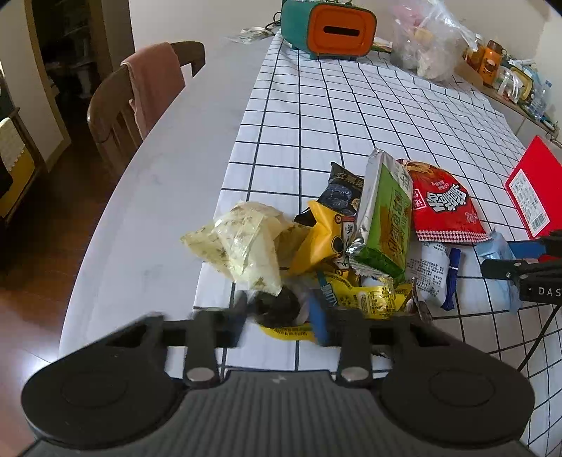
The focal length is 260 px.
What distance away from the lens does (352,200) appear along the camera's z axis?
0.201m

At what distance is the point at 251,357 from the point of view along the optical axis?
159mm

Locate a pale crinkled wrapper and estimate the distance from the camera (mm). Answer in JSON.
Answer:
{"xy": [242, 239], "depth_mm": 148}

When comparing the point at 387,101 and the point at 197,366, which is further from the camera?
the point at 387,101

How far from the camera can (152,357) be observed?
0.062 metres

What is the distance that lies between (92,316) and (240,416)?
0.182m

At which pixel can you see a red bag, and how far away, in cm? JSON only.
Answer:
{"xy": [442, 207], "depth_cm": 20.5}

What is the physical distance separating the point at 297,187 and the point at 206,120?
0.557 ft

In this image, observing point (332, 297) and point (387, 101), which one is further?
point (387, 101)

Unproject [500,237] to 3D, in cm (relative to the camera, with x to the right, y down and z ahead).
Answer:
(22.4, 0.3, 19.5)

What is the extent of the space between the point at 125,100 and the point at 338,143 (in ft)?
1.513

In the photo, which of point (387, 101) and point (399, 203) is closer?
point (399, 203)

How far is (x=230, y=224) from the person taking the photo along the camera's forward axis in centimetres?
15.5

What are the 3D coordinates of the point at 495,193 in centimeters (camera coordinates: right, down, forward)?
(31.7, -5.9, 28.4)

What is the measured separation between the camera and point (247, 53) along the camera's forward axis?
0.505 metres

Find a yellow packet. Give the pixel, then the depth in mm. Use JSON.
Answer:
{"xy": [323, 242], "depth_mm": 174}

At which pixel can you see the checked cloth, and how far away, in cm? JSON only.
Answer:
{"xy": [351, 116], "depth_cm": 34.7}

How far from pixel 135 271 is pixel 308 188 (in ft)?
0.572

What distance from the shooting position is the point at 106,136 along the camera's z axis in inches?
14.64

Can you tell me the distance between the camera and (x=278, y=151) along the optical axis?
0.282 meters

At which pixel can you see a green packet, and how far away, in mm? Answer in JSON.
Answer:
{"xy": [382, 218], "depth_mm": 171}

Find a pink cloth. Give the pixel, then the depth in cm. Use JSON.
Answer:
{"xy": [140, 98], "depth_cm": 47.8}

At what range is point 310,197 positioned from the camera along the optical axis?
9.65 inches
